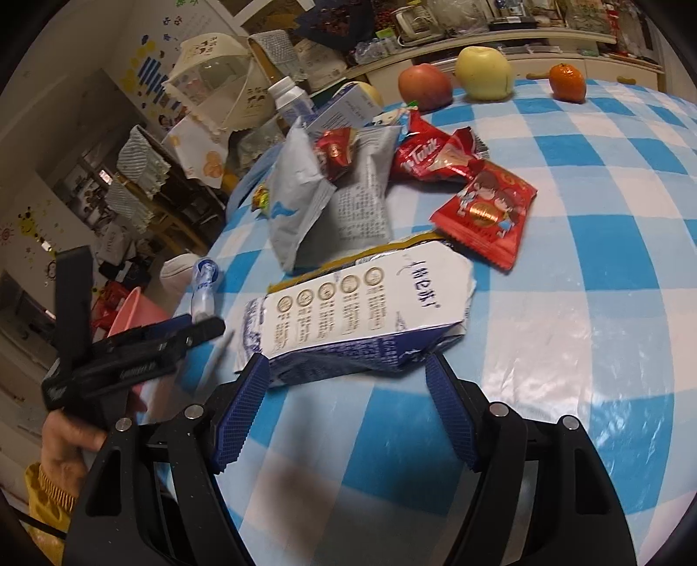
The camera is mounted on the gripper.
How far does the surface at column 272, row 281 lie from the point of view of this shot in mm? Just the number. 235
Quick one: the surface at column 434, row 123 or the surface at column 285, row 456, which is farther out from the camera? surface at column 434, row 123
What's the distance to the surface at column 157, row 331 from the camera position in mm? Just the number. 215
The surface at column 302, row 403 or the surface at column 241, row 274, farther from camera? surface at column 241, row 274
Compute the depth of the surface at column 277, row 446 in camera coordinates. Report lengths in mm. Just the number. 138
For the log: distance between the surface at column 285, row 456 and the surface at column 302, row 403 in mm? Just the number. 36
What's the straight distance from the surface at column 434, row 123 over to the surface at column 272, row 281 in mm? Just the number. 262
